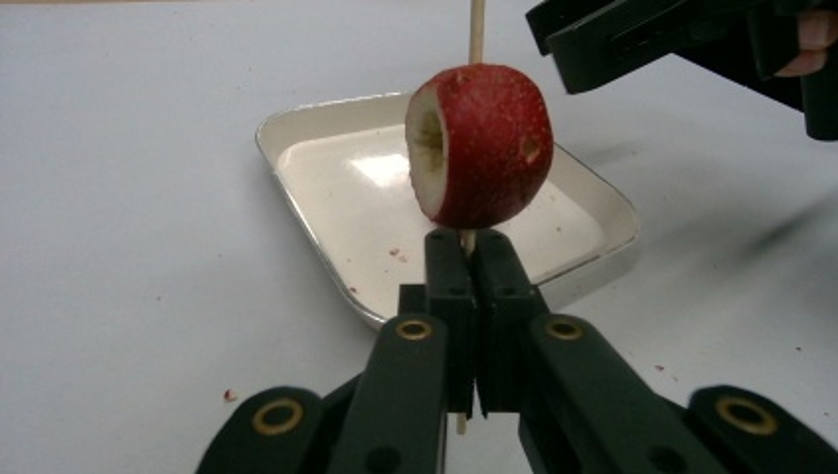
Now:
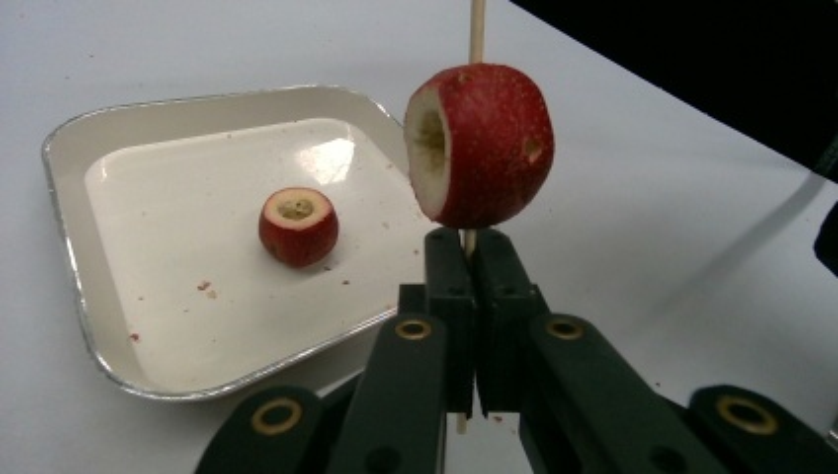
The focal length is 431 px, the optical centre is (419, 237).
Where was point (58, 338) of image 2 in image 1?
[295, 289]
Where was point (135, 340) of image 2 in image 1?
[354, 292]
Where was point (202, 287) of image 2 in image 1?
[394, 253]
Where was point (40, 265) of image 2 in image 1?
[265, 233]
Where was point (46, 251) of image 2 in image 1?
[265, 223]
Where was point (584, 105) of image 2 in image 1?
[675, 104]
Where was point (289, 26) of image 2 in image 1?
[398, 38]
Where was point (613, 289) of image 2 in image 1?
[738, 267]
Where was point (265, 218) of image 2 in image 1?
hidden
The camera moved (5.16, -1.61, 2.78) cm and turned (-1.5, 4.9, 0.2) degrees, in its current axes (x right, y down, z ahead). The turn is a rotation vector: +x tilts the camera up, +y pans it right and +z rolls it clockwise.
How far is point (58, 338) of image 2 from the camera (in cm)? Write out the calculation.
Match in image 1: (295, 289)
Lens distortion: small
Without the rotation = (295, 289) rotated by (1.5, -4.9, -0.2) degrees = (255, 279)
Disparity in x = 255 - 58 = 197 px
Pixels from centre = 255 - 419 = -164 px
Depth = (focal length * move right - pixels from centre * move ahead) / disparity = (431 * 5.16 - (-164) * 2.78) / 197 = (2223.96 - (-455.92)) / 197 = 2679.88 / 197 = 13.6 cm
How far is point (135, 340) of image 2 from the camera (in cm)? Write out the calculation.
Match in image 1: (354, 292)
Lens distortion: small
Without the rotation = (354, 292) rotated by (1.5, -4.9, -0.2) degrees = (316, 282)
Disparity in x = 316 - 135 = 181 px
Pixels from centre = 316 - 419 = -103 px
Depth = (focal length * move right - pixels from centre * move ahead) / disparity = (431 * 5.16 - (-103) * 2.78) / 181 = (2223.96 - (-286.34)) / 181 = 2510.3 / 181 = 13.9 cm
